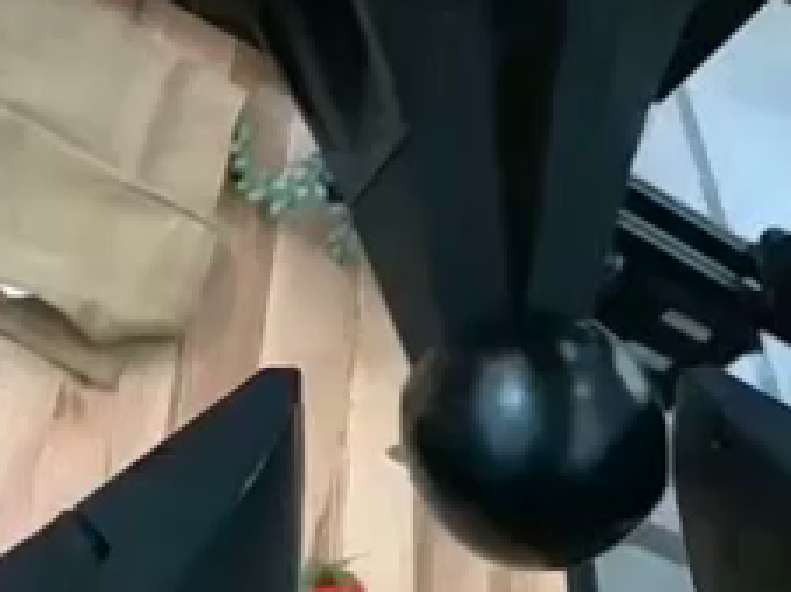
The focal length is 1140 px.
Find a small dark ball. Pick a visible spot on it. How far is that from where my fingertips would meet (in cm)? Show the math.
Where the fingertips would meet: pixel (511, 429), depth ≈ 11.0 cm
Small dark ball: pixel (526, 411), depth ≈ 10.1 cm
Ahead = object depth - fingertip depth = 10.1 - 11.0 = -0.9 cm
Right of the fingertips ≈ 0.1 cm
Down from the fingertips ≈ -0.3 cm
Straight-line distance = √(ahead² + right² + down²) = √((-0.9)² + 0.1² + (-0.3)²) = 1.0 cm
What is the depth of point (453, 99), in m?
0.12
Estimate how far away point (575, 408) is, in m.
0.10
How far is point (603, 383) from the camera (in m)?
0.10
